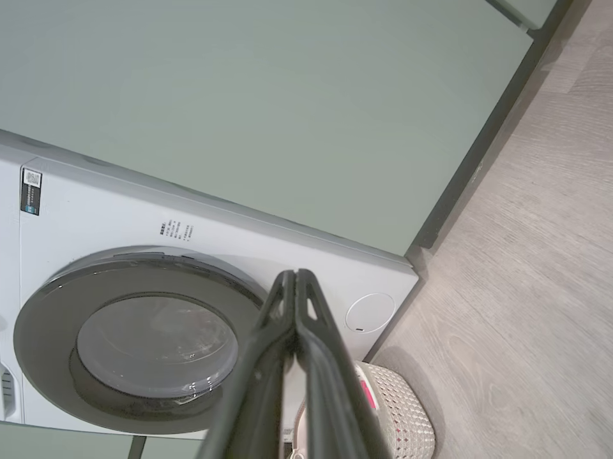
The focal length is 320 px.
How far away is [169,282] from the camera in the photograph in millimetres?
524

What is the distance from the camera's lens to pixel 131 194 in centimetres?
47.9

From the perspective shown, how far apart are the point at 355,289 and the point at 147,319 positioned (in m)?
0.428

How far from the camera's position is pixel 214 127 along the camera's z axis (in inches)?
18.84

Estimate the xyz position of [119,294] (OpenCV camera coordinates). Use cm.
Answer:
(-32.4, 11.2, 52.0)

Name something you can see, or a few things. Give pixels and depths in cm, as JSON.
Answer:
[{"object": "pale green cabinet", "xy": [205, 95], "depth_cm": 45.8}, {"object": "small sticker", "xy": [31, 190], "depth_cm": 44.4}, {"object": "round white hatch", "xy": [370, 312], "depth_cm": 69.1}, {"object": "cream perforated basket", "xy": [407, 417], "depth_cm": 53.4}, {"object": "white washer", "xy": [97, 216], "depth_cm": 47.8}]

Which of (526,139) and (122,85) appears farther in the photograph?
(526,139)

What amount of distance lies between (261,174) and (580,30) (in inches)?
24.05

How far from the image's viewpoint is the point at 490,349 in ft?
1.700

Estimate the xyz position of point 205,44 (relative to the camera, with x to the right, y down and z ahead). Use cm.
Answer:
(-13.6, -25.0, 43.5)

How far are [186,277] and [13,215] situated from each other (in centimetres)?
27.5

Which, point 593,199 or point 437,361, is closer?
point 593,199

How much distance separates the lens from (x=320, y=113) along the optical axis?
1.660 feet

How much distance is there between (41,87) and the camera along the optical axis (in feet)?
1.336

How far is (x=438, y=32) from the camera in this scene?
499 millimetres

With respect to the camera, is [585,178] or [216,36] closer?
[216,36]

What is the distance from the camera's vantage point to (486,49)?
52.5 cm

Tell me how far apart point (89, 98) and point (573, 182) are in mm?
721
